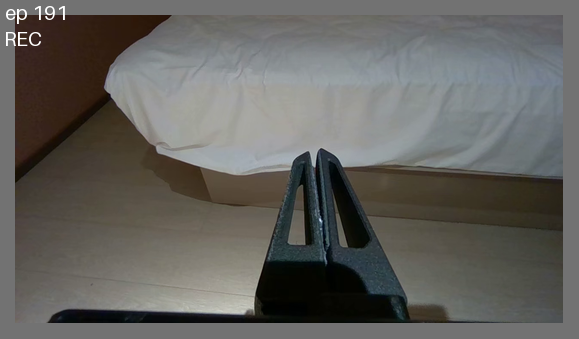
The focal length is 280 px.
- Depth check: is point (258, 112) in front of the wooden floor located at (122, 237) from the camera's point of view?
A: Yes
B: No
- A
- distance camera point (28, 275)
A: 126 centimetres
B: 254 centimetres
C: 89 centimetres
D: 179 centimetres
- C
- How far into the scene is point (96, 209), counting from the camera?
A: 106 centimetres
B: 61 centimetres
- A
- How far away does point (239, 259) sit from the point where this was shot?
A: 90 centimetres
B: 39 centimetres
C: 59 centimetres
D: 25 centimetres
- A
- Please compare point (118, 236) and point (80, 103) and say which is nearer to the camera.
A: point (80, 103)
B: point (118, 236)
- B
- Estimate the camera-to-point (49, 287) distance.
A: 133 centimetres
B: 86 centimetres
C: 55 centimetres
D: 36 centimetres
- B
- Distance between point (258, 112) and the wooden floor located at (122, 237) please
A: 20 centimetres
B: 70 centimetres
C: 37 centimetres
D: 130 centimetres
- B
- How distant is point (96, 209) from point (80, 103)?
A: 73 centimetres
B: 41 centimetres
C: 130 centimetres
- A
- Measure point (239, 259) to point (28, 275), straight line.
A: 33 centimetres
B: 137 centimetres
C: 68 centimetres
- C
